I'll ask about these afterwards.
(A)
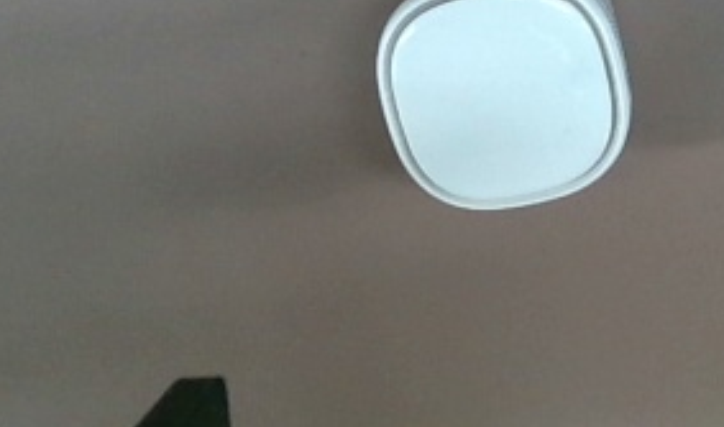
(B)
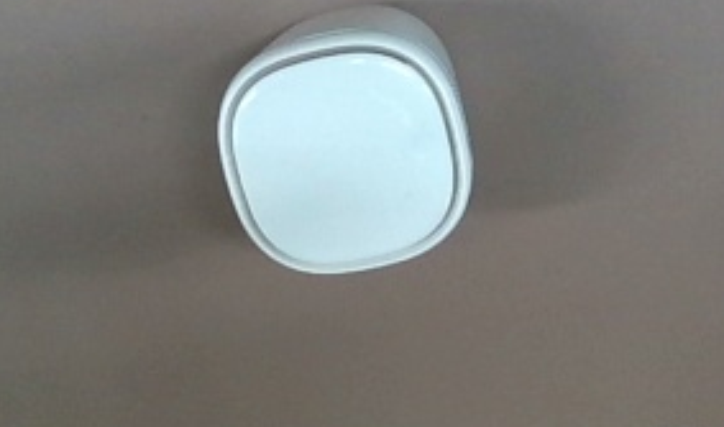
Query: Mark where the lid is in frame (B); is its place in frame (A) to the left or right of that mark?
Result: right
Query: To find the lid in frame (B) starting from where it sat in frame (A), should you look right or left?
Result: left
